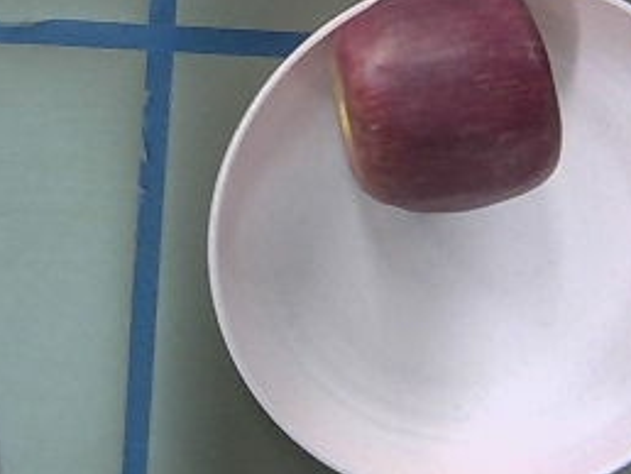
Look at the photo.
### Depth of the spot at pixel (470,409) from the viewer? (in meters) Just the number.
0.449

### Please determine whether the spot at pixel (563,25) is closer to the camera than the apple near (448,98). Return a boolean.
False

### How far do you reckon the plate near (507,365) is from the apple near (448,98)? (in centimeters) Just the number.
13.8

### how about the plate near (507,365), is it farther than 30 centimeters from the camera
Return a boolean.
True

